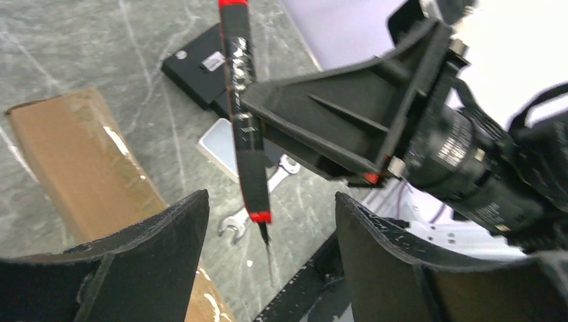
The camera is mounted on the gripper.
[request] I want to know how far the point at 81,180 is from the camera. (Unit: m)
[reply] 0.225 m
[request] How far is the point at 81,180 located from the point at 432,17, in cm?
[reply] 27.0 cm
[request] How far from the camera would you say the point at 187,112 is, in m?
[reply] 0.494 m
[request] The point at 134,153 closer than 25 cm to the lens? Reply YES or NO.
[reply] NO
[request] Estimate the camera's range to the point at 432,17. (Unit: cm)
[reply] 16.4 cm
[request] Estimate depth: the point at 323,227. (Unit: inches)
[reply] 23.1 in
